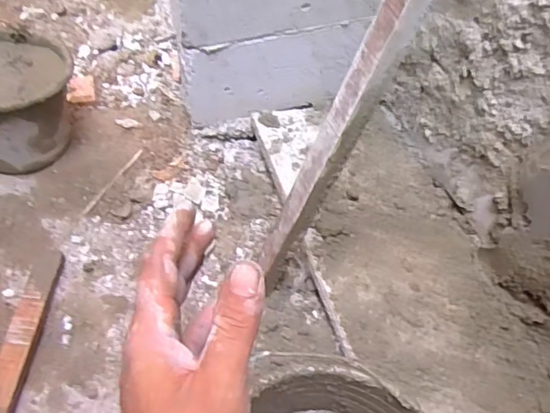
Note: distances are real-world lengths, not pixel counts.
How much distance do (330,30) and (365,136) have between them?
225 mm

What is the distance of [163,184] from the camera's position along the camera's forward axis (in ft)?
3.417

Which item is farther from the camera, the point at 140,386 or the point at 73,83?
the point at 73,83

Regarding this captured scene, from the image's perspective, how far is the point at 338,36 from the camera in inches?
41.50

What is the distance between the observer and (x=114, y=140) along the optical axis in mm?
1079

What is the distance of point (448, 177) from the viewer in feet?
3.308

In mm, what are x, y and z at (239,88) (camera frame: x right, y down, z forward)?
(-73, -239, 1043)

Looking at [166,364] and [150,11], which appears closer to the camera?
[166,364]

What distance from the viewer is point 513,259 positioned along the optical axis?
84.5 cm

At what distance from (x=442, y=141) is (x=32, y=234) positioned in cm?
80.1

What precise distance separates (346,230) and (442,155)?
0.247m

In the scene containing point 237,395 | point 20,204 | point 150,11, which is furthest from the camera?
point 150,11

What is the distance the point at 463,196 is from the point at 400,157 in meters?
0.158

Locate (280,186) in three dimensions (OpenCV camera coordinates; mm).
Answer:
(10, -39, 1008)

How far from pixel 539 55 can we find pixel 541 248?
10.78 inches

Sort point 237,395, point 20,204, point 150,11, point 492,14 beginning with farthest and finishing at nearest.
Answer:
point 150,11
point 20,204
point 492,14
point 237,395

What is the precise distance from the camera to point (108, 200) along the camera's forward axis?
1.012 meters

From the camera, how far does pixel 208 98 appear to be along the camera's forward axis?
1030 mm

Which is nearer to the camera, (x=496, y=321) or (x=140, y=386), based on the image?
(x=140, y=386)

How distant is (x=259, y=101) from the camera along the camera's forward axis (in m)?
1.086

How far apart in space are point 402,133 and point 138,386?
0.978 m

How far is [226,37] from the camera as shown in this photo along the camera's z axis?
951 millimetres

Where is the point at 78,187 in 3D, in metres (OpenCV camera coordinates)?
(-0.398, -0.039, 1.016)
